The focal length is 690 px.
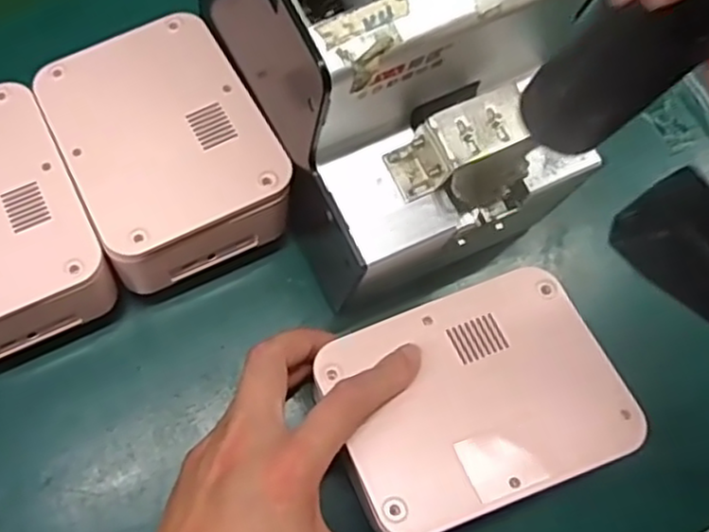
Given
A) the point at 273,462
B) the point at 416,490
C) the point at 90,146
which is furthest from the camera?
the point at 90,146

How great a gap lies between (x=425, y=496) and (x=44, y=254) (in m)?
0.207

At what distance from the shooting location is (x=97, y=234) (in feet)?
1.039

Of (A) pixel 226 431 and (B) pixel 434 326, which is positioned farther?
(B) pixel 434 326

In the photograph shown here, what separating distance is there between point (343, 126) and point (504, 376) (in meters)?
0.137

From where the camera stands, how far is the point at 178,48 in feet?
1.202

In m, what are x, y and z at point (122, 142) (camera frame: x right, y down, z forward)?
(-0.116, -0.061, 0.338)

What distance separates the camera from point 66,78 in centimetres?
35.2

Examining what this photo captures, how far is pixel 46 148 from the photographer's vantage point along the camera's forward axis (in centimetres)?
33.4

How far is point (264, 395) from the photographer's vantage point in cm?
30.4

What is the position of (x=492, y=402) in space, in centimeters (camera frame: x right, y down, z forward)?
(6.2, 6.3, 32.6)

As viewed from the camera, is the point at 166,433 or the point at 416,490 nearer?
the point at 416,490

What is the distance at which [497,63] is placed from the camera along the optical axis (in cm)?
33.6

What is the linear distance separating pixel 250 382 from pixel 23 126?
0.176m

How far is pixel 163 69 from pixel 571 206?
238mm

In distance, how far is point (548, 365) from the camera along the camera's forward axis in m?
0.333

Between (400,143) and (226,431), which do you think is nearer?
(226,431)

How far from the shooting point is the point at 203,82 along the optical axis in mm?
358

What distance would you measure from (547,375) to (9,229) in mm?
261

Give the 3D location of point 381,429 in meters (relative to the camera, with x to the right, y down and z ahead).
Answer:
(0.011, 0.075, 0.314)

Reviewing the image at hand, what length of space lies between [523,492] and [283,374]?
0.117 metres

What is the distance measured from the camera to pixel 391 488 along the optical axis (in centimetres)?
30.3

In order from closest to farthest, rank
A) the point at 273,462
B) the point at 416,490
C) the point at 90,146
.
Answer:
the point at 273,462, the point at 416,490, the point at 90,146
